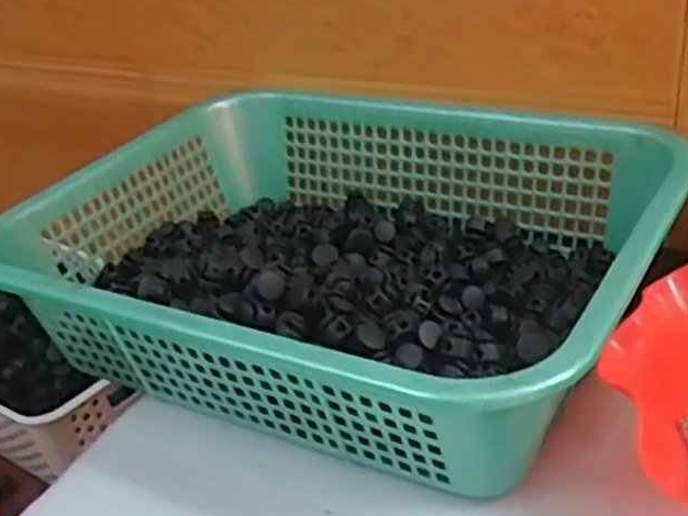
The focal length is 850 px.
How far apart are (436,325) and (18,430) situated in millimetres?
445

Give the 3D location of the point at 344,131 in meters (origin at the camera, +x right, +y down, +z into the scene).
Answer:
(0.001, -0.098, 0.675)

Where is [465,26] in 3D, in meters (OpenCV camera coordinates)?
(0.087, -0.164, 0.617)

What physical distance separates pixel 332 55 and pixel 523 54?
151 millimetres

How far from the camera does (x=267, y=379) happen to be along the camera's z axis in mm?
440

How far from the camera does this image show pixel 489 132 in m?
0.611

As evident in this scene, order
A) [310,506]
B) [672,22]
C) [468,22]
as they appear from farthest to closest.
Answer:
[468,22] → [672,22] → [310,506]

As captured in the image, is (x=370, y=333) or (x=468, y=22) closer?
(x=370, y=333)

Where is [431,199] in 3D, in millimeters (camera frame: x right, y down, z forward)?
(67, -44, 652)

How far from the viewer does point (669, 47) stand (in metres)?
0.547

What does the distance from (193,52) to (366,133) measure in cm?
19.1

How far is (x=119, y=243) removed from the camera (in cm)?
62.5

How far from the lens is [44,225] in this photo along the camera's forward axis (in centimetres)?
57.6

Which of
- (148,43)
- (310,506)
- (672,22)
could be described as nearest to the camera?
(310,506)

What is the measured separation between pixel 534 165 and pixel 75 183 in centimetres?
31.9

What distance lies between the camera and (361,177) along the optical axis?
2.221 feet

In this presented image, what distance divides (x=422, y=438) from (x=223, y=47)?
0.442 metres

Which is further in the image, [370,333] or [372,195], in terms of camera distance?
[372,195]

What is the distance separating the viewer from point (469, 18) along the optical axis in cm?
61.1

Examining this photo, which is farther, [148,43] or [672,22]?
[148,43]

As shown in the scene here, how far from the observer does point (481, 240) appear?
1.938 feet

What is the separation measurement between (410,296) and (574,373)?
13.9cm

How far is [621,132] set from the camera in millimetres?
553
